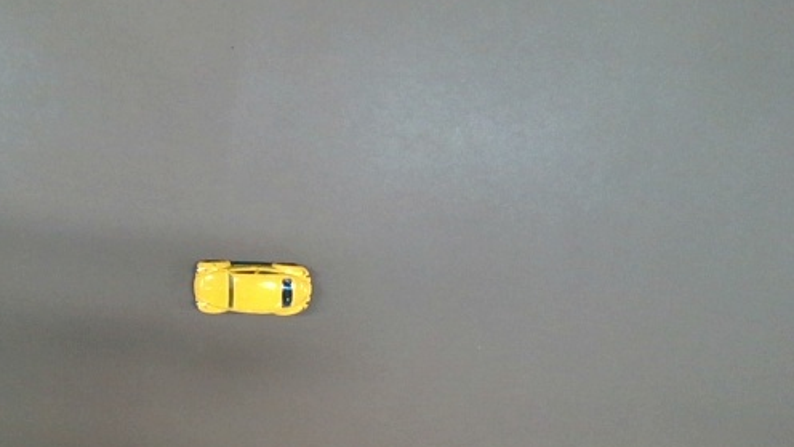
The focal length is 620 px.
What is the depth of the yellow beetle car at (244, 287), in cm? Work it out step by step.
Actual size ≈ 10.2 cm
Edge pixels: (194, 286), (311, 289)
Apparent size = √((311 - 194)² + (289 - 286)²) = 117 px
Distance from the camera = focal length × actual size / apparent size = 620 × 10.2 / 117 = 54.1 cm
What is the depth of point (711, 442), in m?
0.578
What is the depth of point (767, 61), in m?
0.519
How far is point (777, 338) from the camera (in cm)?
55.8
